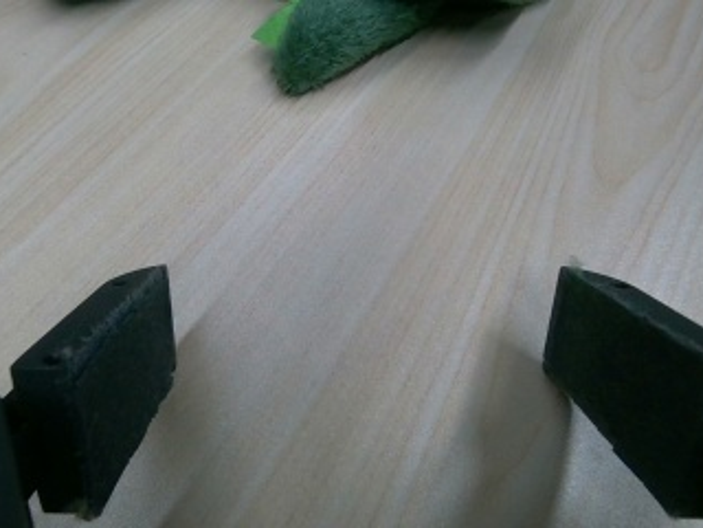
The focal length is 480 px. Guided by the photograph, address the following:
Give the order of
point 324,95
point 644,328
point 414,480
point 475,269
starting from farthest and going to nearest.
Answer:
point 324,95, point 475,269, point 414,480, point 644,328

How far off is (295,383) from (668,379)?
0.214 feet

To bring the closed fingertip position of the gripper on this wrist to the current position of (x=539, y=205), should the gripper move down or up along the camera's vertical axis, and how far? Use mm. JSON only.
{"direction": "up", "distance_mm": 23}

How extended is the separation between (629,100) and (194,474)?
0.155m

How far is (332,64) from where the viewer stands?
137 millimetres

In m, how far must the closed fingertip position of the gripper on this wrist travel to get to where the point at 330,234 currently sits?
0.017

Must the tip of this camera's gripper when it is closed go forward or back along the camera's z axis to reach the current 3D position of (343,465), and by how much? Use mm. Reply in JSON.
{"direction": "back", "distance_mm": 20}

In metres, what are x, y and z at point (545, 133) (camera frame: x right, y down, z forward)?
(0.055, -0.037, 0.138)

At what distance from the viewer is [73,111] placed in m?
0.133

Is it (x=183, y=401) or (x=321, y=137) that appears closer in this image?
(x=183, y=401)

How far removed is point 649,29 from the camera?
0.163 metres

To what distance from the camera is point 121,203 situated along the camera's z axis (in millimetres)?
119

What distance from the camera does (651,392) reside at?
68 millimetres

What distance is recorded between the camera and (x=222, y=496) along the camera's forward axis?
9.0 centimetres

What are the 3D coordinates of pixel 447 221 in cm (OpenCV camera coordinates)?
(2.4, -1.1, 12.3)

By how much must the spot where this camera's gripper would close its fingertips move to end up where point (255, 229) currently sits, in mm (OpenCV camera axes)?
(-26, -16, 4)

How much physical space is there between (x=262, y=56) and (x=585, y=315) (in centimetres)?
11.9

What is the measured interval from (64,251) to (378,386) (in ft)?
0.268

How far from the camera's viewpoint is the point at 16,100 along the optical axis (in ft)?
0.439

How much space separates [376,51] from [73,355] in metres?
0.129

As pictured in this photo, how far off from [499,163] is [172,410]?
0.337 feet

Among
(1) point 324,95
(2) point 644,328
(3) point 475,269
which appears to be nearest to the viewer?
(2) point 644,328

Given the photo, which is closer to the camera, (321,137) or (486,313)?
(486,313)

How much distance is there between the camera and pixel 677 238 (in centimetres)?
12.4

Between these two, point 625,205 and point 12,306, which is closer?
point 12,306

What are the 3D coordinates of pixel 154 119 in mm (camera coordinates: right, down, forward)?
(-57, -41, 133)

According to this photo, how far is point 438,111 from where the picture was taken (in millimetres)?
140
